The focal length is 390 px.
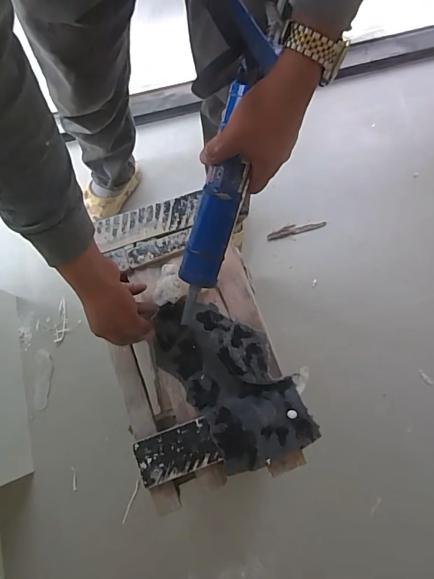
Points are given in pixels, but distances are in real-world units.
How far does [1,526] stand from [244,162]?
1.05 metres

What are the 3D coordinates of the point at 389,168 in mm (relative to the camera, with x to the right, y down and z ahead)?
(516, -361, 1163)

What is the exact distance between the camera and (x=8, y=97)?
298mm

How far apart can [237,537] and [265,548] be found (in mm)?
72

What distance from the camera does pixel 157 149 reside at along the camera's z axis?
3.868ft

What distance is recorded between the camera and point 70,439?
99.8cm

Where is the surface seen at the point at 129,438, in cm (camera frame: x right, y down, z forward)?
(-23.1, 39.1, 101.2)

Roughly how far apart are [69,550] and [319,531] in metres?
0.59

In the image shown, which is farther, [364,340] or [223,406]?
[364,340]

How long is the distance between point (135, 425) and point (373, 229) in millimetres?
864

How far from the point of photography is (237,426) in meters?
0.53

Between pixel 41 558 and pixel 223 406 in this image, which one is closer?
pixel 223 406

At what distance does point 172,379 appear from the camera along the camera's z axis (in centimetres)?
57.0

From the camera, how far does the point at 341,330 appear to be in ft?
3.48

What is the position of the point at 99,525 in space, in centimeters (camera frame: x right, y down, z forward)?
(-28.9, 57.8, 94.2)

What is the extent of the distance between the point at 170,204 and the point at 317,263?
60.6cm

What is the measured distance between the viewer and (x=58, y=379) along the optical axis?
1024 millimetres

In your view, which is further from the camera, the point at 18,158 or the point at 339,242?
the point at 339,242

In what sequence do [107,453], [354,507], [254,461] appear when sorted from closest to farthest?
1. [254,461]
2. [354,507]
3. [107,453]

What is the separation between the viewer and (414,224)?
43.47 inches

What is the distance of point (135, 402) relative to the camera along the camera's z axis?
1.852 feet

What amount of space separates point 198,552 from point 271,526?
0.619 feet

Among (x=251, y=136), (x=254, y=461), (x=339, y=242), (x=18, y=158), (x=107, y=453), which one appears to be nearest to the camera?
(x=18, y=158)
